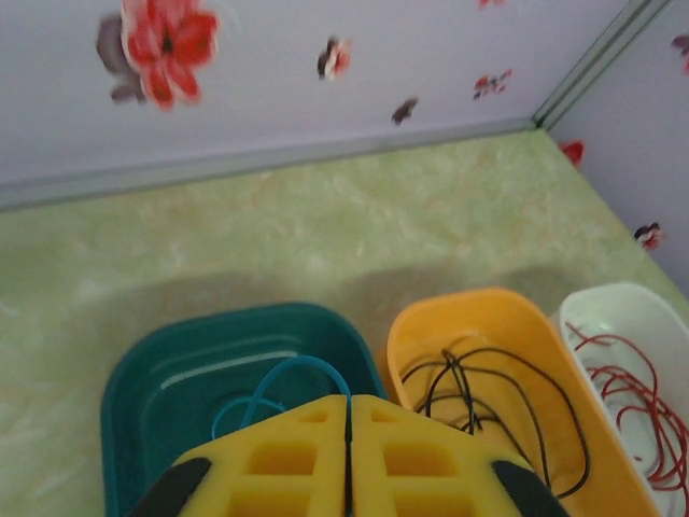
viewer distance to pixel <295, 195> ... 42.9 cm
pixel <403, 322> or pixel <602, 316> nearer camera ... pixel <403, 322>
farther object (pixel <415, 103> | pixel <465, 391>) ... pixel <415, 103>
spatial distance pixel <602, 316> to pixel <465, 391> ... 19.1 cm
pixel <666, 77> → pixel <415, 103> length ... 35.1 cm
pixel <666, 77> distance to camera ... 56.2 cm
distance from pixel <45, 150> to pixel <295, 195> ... 21.5 cm
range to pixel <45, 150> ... 34.5 cm
